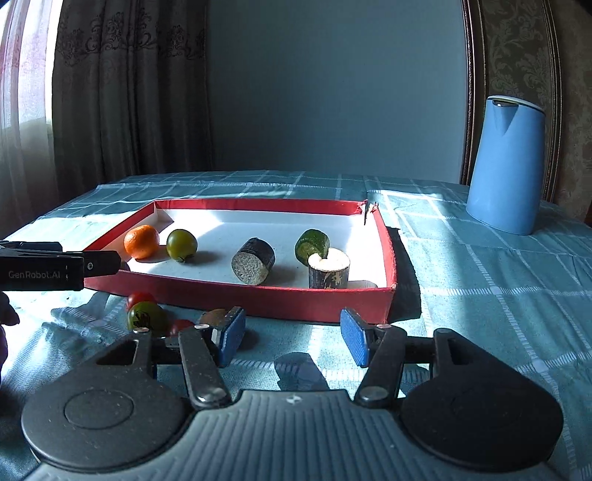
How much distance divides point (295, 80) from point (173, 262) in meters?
1.087

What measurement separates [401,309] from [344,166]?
1019 millimetres

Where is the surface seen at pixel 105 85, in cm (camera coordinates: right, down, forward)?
(-68.9, -59.4, 71.3)

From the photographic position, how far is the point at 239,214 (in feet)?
1.222

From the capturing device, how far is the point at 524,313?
188 millimetres

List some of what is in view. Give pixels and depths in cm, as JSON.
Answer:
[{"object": "green tomato", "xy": [181, 243], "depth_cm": 27.2}, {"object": "blue kettle", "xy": [505, 165], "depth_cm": 34.0}, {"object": "red tray", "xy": [259, 302], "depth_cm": 20.0}]

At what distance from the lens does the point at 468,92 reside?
0.710 m

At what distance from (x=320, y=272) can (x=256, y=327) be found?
65 mm

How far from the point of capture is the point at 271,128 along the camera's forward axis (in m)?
1.200

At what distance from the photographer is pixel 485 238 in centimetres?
34.1

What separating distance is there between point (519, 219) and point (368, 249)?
304mm

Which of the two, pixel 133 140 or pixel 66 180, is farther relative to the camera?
pixel 133 140

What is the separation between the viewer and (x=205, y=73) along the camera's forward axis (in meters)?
1.191

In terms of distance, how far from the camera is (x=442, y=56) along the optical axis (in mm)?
758

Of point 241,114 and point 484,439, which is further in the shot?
point 241,114

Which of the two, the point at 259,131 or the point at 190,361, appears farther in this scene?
the point at 259,131

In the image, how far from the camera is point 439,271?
0.865 feet

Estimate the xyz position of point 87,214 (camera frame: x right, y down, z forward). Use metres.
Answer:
(-0.416, -0.066, 0.446)
